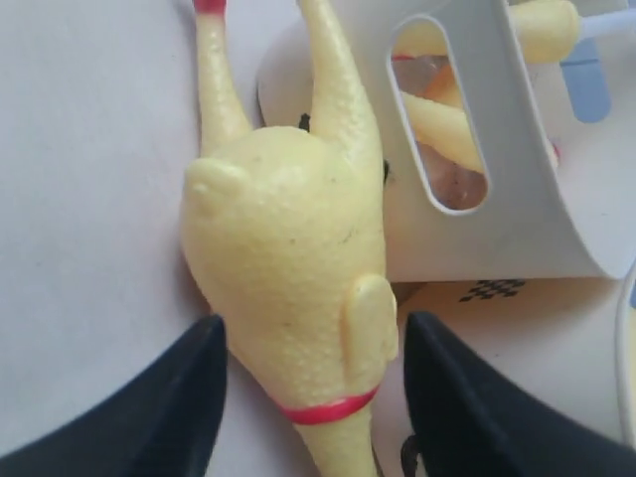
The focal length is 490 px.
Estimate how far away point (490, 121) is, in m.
0.182
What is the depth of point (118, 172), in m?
0.211
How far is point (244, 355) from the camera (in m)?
0.206
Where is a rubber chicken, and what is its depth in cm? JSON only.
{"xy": [283, 234], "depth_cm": 17.2}
